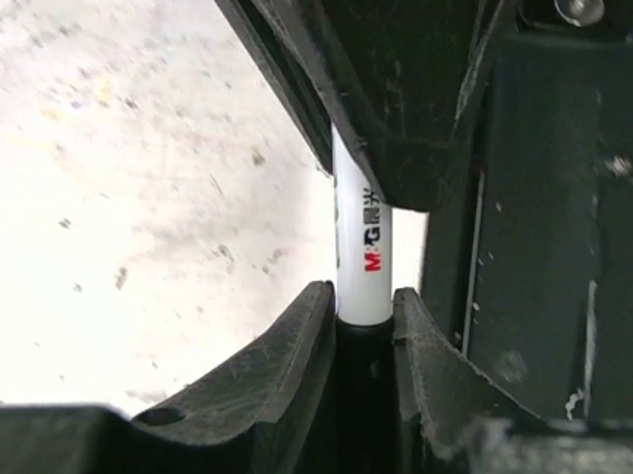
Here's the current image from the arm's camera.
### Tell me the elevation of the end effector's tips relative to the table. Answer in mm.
184 mm.

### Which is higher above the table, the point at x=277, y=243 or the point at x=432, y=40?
The point at x=432, y=40.

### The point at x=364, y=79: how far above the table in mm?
251 mm.

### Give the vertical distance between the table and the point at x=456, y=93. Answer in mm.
243 mm.

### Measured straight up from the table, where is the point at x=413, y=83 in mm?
247 mm.

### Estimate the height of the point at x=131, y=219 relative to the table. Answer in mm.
0 mm.

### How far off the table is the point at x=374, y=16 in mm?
256 mm.

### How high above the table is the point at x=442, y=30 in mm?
250 mm.

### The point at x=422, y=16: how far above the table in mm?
252 mm.

